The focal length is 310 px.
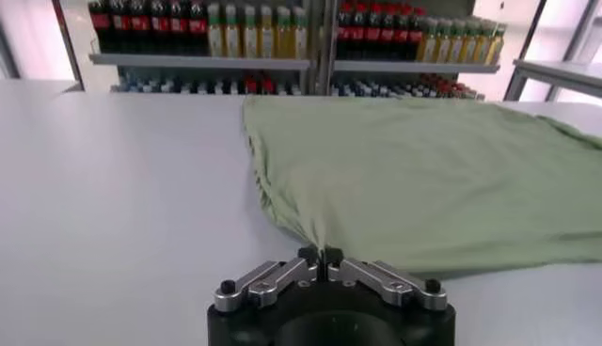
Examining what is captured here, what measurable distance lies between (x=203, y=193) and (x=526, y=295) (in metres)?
0.307

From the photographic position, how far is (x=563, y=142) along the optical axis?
52.5cm

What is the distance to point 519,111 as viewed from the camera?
67.3 cm

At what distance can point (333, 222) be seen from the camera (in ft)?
0.963

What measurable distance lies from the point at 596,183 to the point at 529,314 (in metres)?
0.298

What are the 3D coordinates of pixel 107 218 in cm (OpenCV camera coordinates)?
(-18.4, 3.8, 29.2)

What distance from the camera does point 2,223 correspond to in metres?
0.275

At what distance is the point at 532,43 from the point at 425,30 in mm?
1328

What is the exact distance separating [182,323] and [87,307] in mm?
68

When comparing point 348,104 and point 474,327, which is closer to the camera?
point 474,327

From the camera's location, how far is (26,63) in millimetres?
1828

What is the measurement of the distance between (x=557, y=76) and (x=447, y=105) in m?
0.937

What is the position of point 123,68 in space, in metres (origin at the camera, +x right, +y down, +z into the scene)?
(-0.888, -0.549, 1.539)

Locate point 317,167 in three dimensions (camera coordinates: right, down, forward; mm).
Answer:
(20, -13, 382)

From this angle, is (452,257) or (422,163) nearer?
(452,257)

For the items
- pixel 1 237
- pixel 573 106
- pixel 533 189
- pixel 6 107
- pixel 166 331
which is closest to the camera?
pixel 166 331

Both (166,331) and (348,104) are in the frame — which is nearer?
(166,331)

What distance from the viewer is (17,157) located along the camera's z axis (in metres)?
0.367

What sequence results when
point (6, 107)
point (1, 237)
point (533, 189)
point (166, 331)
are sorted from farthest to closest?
1. point (6, 107)
2. point (533, 189)
3. point (1, 237)
4. point (166, 331)

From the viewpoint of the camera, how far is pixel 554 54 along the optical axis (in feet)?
7.411

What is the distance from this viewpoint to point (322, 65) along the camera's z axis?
4.278 feet

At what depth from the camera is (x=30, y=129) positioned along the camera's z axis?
429 mm

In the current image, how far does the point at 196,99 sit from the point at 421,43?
126.5cm
